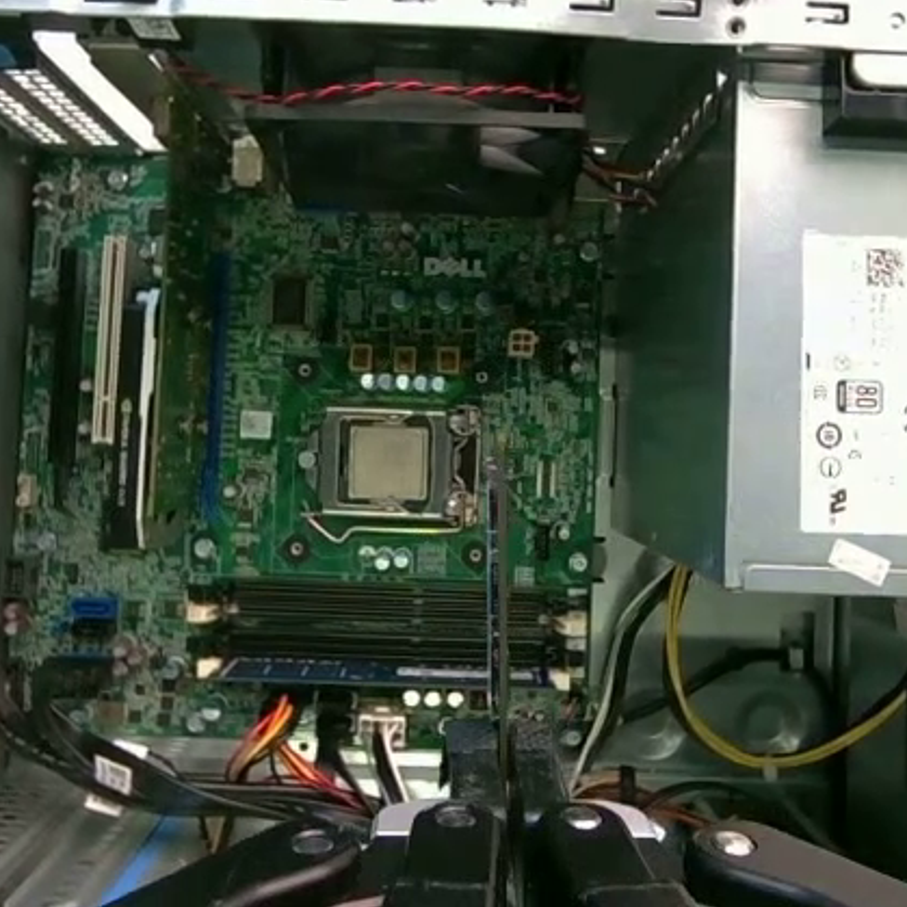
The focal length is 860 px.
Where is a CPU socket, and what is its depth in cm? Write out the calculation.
Pixel: (388, 459)
Edge pixels: (319, 466), (477, 466)
Apparent size = 477 − 319 = 158 px
Actual size ≈ 6.6 cm
Depth = focal length × actual size ÷ apparent size = 860 × 6.6 ÷ 158 = 35.9 cm
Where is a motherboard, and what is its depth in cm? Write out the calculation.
Pixel: (301, 423)
Edge pixels: (22, 413), (595, 464)
Apparent size = √((595 − 22)² + (464 − 413)²) = 575 px
Actual size ≈ 24.2 cm
Depth = focal length × actual size ÷ apparent size = 860 × 24.2 ÷ 575 = 36.2 cm
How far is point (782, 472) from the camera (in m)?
0.221
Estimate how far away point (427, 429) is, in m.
0.357
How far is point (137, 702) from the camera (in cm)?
35.3
